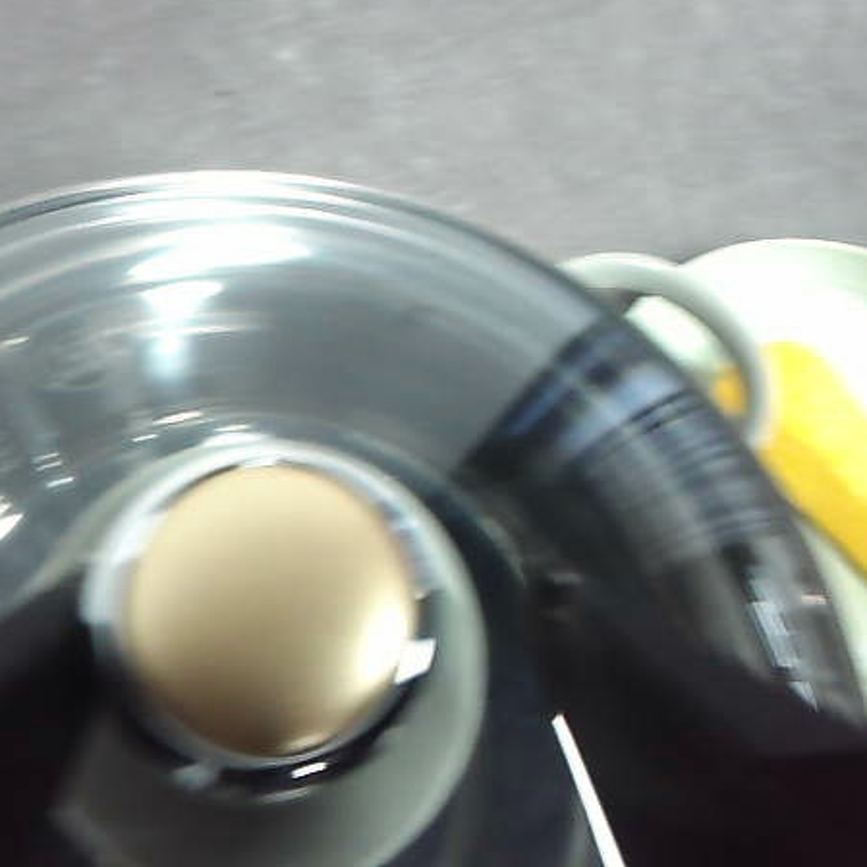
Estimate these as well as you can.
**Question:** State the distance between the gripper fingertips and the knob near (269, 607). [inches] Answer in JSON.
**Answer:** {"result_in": 0.7}

